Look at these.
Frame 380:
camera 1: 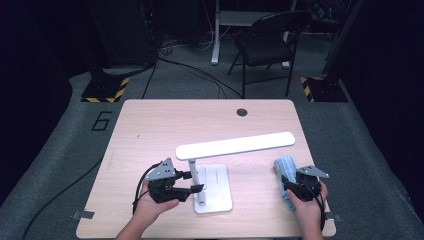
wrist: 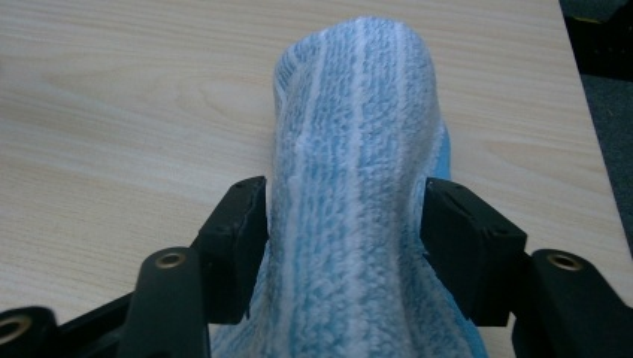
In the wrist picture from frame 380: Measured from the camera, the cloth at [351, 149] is 88mm away.
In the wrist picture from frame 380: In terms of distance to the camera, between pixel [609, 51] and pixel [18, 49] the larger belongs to pixel [609, 51].
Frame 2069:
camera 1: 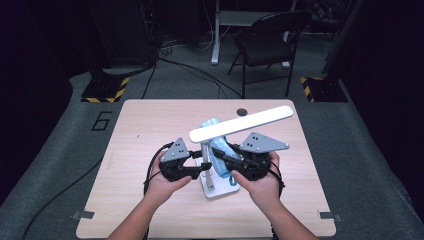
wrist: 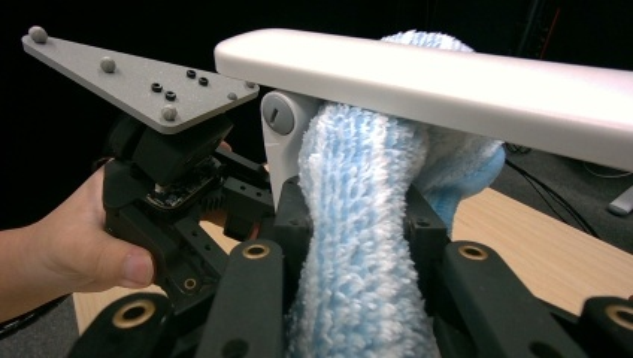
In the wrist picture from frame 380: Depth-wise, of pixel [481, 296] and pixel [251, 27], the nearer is pixel [481, 296].
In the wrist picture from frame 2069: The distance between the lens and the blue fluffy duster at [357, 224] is 73mm.
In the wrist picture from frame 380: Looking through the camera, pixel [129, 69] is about 191mm away.
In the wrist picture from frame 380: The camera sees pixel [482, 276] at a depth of 68mm.
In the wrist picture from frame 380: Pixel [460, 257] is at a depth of 75mm.
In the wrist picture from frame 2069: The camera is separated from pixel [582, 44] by 1588mm.
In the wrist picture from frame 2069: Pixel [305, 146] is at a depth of 89mm.
